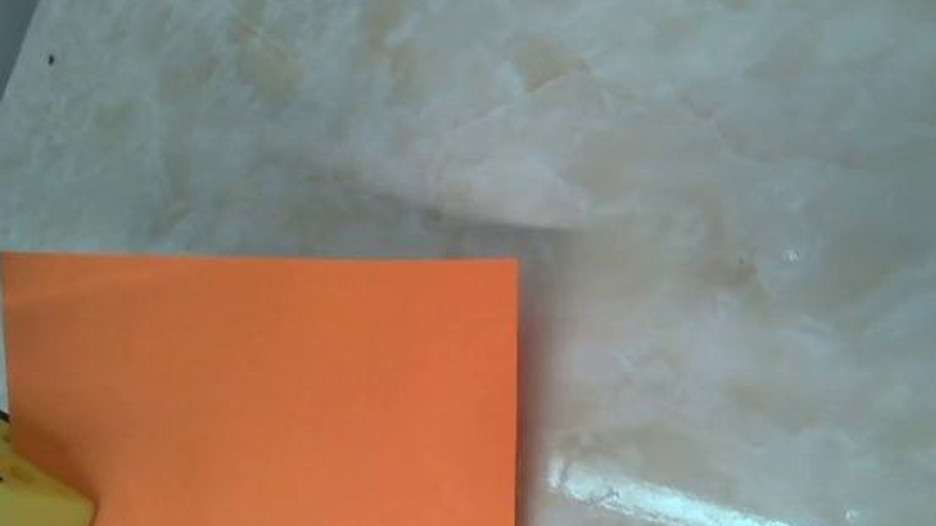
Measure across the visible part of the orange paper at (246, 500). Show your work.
True span: about 15.7 cm
Edge pixels: (95, 498), (513, 505)
Span in pixels = sqrt((513 - 95)^2 + (505 - 498)^2) = 418 px
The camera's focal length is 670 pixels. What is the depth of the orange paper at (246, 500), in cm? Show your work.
Distance from the camera = focal length * true span / span in pixels = 670 * 15.7 / 418 = 25.2 cm
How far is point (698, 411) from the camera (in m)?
0.246
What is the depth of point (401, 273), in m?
0.230
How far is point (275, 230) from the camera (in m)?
0.384
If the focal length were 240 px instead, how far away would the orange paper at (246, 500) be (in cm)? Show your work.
Distance from the camera = focal length * true span / span in pixels = 240 * 15.7 / 418 = 9.0 cm
